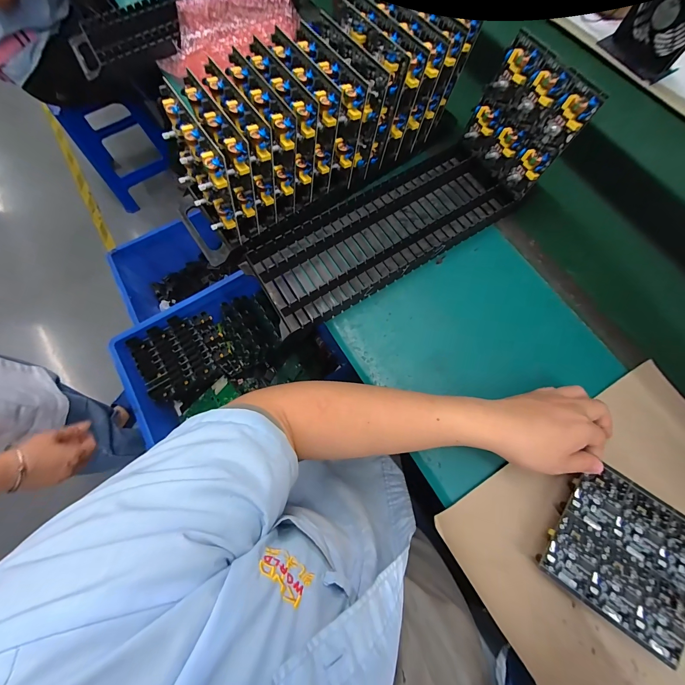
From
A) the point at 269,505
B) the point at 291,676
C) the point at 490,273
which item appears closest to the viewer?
the point at 291,676

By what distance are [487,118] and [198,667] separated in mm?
603

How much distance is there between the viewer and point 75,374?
1.483m

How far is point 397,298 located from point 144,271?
1122 millimetres

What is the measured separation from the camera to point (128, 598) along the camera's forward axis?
134 millimetres

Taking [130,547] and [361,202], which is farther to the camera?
[361,202]

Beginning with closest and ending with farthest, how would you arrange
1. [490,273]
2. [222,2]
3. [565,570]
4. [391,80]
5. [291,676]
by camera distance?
1. [291,676]
2. [565,570]
3. [391,80]
4. [490,273]
5. [222,2]

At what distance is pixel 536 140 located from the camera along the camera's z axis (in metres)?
0.402

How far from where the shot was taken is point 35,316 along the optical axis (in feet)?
4.322

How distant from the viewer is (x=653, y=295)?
44.2 cm

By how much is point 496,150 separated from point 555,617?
0.576 m

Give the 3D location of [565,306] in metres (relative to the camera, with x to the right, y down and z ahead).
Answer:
(0.316, -0.052, 0.438)

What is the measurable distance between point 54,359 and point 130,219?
2.375 ft

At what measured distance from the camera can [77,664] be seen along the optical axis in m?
0.115

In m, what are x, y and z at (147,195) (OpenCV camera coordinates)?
(-0.846, -0.639, 1.341)

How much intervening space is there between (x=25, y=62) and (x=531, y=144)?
129.7 centimetres

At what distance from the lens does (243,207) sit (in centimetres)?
40.6

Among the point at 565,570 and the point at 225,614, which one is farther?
the point at 565,570

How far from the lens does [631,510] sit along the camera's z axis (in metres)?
0.334

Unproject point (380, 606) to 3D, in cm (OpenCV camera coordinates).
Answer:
(2.6, 18.1, 21.2)

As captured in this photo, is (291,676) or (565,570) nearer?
(291,676)

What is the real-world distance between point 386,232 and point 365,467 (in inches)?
14.51

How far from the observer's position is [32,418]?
1.553ft
